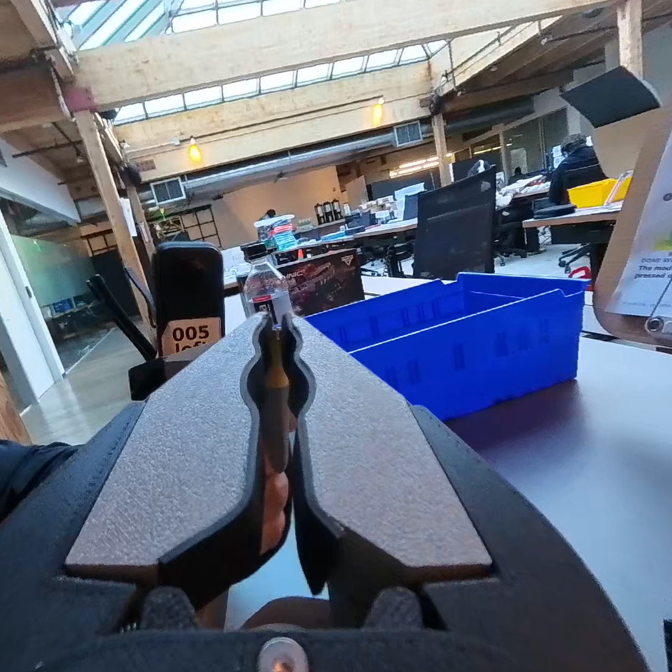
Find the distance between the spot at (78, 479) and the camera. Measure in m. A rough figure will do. 0.07
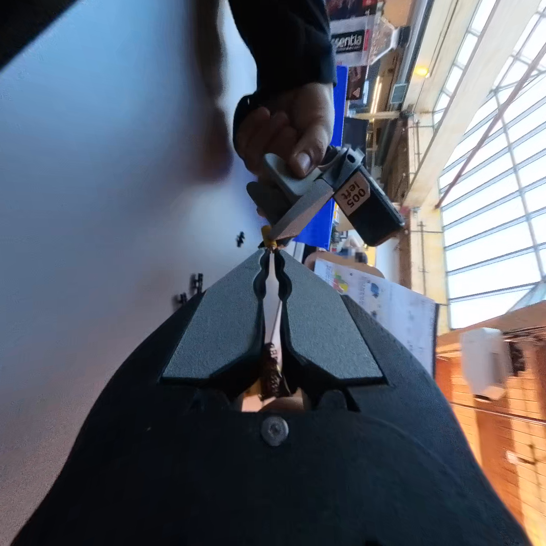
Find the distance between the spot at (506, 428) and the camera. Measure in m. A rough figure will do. 3.15
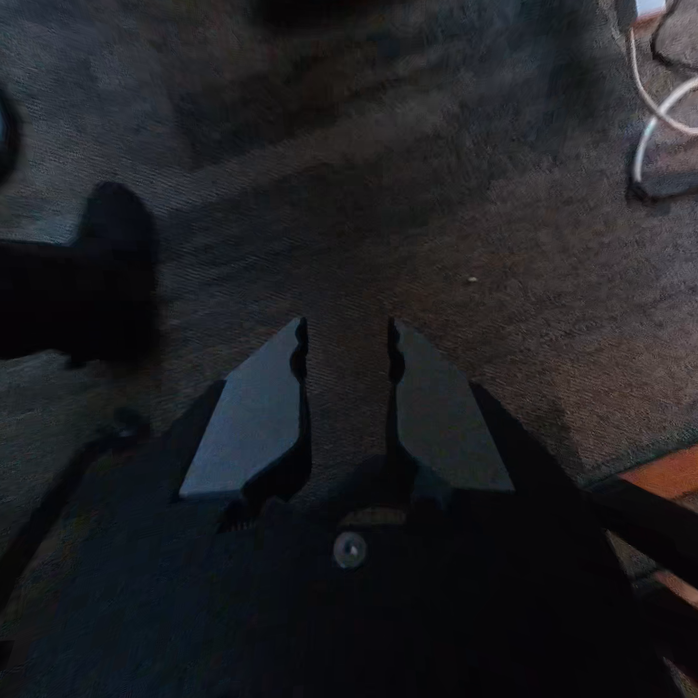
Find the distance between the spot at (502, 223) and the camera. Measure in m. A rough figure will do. 0.53
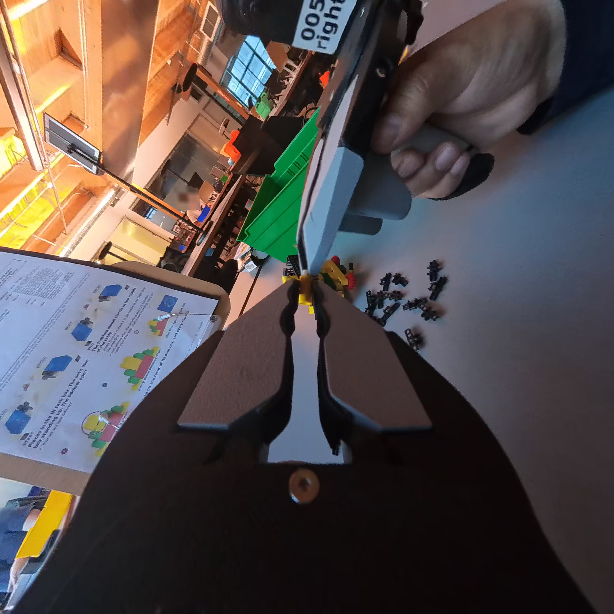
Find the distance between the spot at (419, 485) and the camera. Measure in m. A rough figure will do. 0.05
